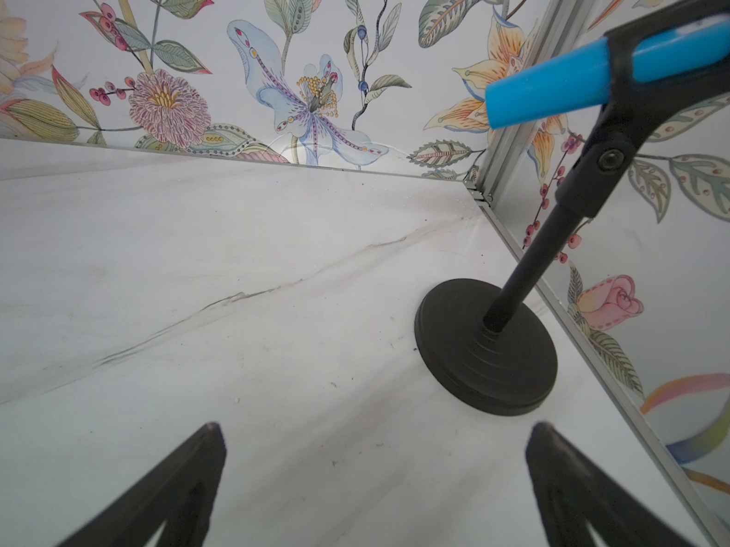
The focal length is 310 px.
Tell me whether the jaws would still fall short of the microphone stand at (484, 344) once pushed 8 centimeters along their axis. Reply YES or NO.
YES
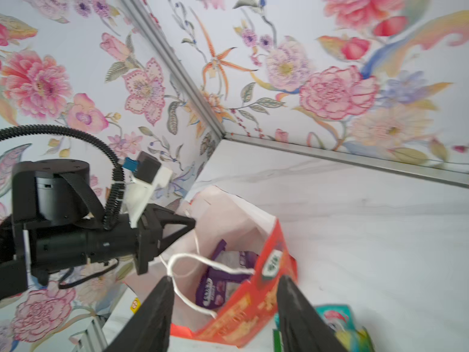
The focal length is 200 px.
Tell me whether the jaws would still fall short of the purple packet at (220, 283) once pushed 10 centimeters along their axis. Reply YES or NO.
YES
